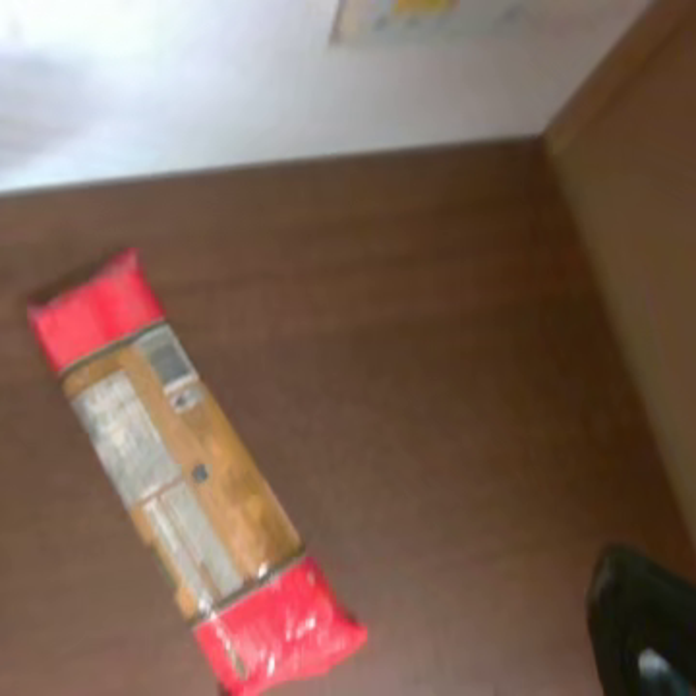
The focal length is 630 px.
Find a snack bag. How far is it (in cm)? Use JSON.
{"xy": [277, 631], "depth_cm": 38.1}
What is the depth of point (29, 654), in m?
0.386
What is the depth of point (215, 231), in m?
0.490
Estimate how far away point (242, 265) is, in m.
0.484
